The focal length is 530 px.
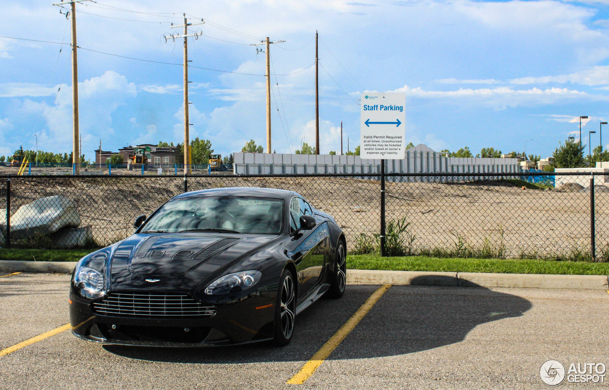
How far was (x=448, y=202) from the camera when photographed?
99.9 ft

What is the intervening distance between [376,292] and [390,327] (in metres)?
1.86

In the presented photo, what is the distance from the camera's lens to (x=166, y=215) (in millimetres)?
5918

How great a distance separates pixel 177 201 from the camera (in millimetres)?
6121

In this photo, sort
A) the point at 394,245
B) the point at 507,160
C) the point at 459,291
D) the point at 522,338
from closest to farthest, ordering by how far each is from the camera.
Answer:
the point at 522,338 → the point at 459,291 → the point at 394,245 → the point at 507,160

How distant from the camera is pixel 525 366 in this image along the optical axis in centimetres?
420

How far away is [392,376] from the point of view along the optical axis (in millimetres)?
3982

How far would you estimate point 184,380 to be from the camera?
3.92 meters

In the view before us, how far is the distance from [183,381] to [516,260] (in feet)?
21.2

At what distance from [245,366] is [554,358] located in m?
2.54

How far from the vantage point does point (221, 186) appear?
28938mm

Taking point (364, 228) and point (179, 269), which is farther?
point (364, 228)

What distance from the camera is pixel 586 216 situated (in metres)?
22.4

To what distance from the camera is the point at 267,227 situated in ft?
18.4

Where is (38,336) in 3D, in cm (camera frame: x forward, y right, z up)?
(510, -256, -136)

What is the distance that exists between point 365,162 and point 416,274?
4235 cm

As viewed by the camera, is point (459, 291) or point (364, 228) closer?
point (459, 291)

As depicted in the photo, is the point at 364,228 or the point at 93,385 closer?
the point at 93,385

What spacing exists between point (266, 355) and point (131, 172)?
41.1m

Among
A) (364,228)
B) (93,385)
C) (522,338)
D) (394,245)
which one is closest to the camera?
(93,385)

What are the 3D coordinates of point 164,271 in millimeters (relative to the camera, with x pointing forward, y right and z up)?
(4363, -1148, -628)

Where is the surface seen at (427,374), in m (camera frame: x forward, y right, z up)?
(4.04, 0.93, -1.36)

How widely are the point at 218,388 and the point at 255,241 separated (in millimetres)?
1645
